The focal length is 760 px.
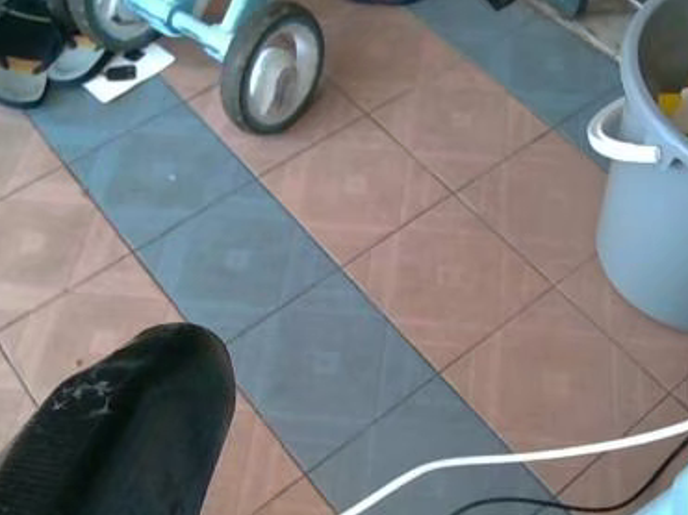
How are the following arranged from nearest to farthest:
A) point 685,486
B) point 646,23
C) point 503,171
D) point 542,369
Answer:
point 685,486 → point 646,23 → point 542,369 → point 503,171

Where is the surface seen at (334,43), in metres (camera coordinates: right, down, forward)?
(-0.011, -0.323, 1.176)

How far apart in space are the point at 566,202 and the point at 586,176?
54 millimetres

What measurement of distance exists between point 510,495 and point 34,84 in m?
0.88

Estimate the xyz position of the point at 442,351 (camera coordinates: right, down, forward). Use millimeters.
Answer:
(119, 113, 891)

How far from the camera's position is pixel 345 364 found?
89.4cm

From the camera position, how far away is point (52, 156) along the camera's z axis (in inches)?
43.15

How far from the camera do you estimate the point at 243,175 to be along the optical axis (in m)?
1.06

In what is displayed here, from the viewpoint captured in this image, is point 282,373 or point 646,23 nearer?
point 646,23

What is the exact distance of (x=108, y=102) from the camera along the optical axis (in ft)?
3.75

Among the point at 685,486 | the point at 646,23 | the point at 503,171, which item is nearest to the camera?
the point at 685,486

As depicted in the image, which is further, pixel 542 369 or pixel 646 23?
pixel 542 369

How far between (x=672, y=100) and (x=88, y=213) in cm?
75.2

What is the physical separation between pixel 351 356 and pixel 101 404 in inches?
32.76

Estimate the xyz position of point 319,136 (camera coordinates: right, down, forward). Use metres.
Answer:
(-0.031, -0.169, 1.083)

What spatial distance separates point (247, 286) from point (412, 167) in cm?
27.9

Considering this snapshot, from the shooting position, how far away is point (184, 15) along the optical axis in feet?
3.57

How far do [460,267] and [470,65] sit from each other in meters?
0.35

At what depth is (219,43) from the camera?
41.66 inches

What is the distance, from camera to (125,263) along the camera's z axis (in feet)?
3.26

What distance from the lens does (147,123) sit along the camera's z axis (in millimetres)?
1117

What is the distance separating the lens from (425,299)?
930 mm

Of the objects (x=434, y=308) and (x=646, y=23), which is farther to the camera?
(x=434, y=308)
